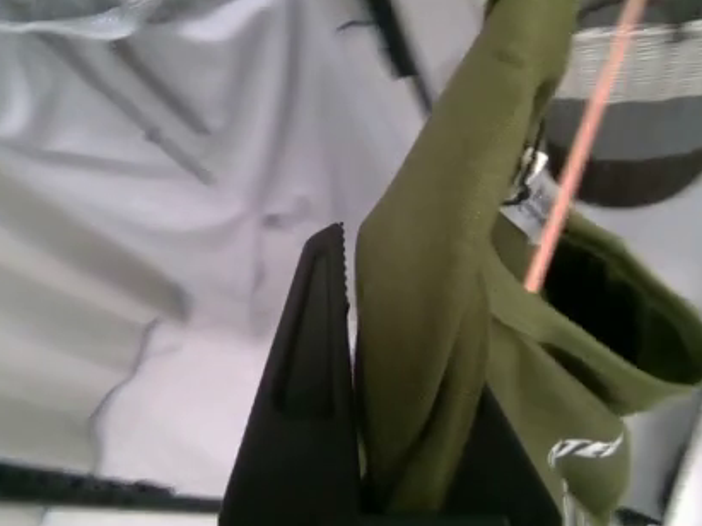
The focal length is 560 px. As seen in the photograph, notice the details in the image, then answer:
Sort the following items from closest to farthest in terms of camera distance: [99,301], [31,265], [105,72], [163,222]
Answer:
[105,72] < [163,222] < [31,265] < [99,301]

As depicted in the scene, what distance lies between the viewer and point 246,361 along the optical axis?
4.358 ft

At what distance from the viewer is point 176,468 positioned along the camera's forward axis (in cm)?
127.5

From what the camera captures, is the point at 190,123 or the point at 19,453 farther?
the point at 19,453

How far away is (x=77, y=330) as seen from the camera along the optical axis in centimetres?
127.2

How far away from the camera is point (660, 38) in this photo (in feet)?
2.43

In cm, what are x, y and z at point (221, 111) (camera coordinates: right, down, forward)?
(-11.9, -13.8, 49.5)

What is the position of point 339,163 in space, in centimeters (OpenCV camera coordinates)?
(-1.4, -10.6, 58.7)

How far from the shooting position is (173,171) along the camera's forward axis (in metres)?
0.57

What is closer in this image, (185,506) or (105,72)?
(105,72)

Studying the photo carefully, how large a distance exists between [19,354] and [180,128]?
943 millimetres

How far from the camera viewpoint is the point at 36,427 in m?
1.24

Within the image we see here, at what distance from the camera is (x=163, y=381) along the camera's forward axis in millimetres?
1397

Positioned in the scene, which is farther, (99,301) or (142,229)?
(99,301)

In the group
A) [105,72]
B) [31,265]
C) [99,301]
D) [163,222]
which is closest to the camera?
[105,72]

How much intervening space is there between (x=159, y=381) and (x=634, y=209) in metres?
1.17

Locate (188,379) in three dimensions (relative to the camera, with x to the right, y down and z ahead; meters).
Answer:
(-0.411, 0.296, 1.369)

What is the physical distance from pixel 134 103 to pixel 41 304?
0.89 m

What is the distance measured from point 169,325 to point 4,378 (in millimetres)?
418

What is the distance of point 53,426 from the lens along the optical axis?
128.9cm

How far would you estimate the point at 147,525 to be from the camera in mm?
1239

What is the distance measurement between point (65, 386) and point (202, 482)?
424 millimetres

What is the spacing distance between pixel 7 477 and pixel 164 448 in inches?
33.89
